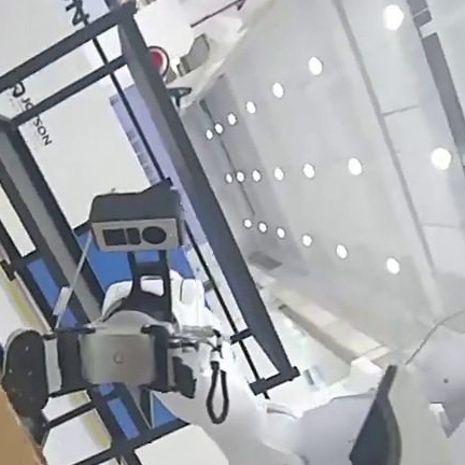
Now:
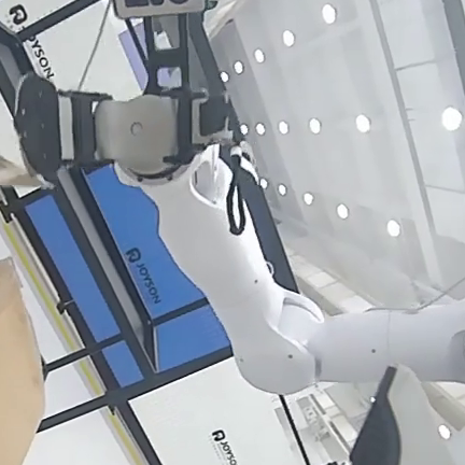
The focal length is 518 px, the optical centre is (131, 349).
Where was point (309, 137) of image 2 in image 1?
[304, 181]
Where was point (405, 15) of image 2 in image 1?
[388, 63]
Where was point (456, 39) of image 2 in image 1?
[440, 83]
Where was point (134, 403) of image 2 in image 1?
[140, 452]
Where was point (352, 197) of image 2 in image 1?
[350, 237]
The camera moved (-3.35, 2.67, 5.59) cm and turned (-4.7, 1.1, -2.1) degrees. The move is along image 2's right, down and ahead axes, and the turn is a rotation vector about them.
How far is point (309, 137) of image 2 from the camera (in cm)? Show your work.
Same point in image 1: (304, 181)
Lens distortion: small
Without the rotation = (304, 181) rotated by (4.7, -1.1, 2.1) degrees = (305, 140)
Shift in x = 305 - 309 = -4 px, too small to triangulate
Estimated depth ≈ 590.1 cm
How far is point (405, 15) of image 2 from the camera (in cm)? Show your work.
Same point in image 1: (388, 63)
Lens distortion: too large to triangulate
Estimated depth ≈ 442.3 cm
